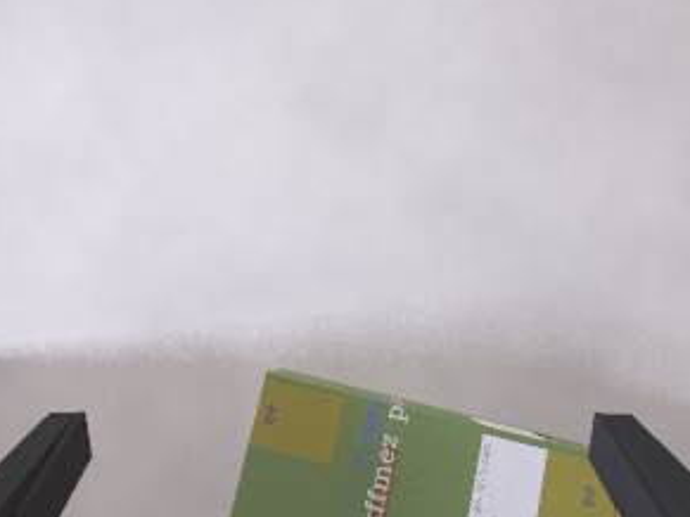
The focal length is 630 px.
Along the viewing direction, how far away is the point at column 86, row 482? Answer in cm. 21.5 centimetres
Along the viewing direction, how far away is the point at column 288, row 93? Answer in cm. 23.4 centimetres
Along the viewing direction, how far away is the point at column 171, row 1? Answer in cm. 24.1 centimetres
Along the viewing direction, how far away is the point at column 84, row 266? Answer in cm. 22.6 centimetres
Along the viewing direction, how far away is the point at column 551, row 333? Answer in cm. 21.8 centimetres
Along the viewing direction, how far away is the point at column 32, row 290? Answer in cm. 22.5 centimetres
